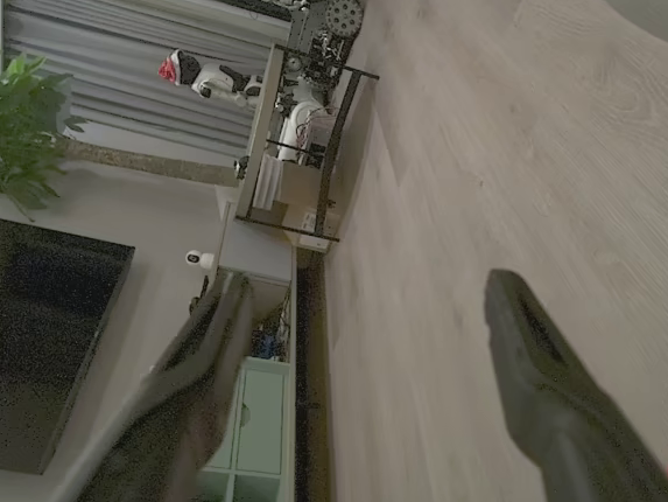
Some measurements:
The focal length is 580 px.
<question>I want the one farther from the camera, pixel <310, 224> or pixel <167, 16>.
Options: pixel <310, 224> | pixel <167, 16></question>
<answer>pixel <167, 16></answer>
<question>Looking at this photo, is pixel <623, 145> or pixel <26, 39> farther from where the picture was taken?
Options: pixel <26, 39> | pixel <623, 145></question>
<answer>pixel <26, 39></answer>
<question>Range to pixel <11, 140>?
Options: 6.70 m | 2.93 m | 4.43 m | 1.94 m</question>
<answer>2.93 m</answer>
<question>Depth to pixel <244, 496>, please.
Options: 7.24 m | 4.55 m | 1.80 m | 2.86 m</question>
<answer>1.80 m</answer>
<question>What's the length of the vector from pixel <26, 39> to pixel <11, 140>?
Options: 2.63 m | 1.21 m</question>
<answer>1.21 m</answer>
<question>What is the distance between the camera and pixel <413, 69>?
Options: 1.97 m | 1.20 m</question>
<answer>1.97 m</answer>
